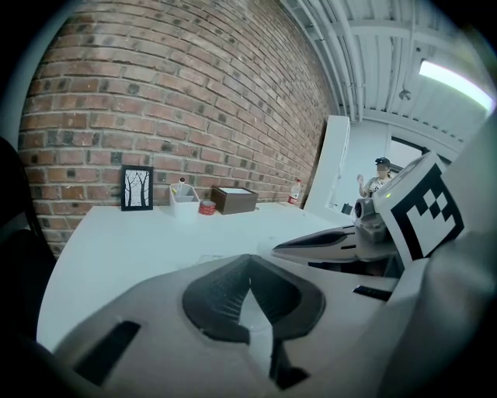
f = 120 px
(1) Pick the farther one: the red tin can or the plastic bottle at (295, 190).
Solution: plastic bottle
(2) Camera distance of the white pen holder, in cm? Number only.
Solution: 35.6
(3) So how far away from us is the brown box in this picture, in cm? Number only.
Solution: 47.1
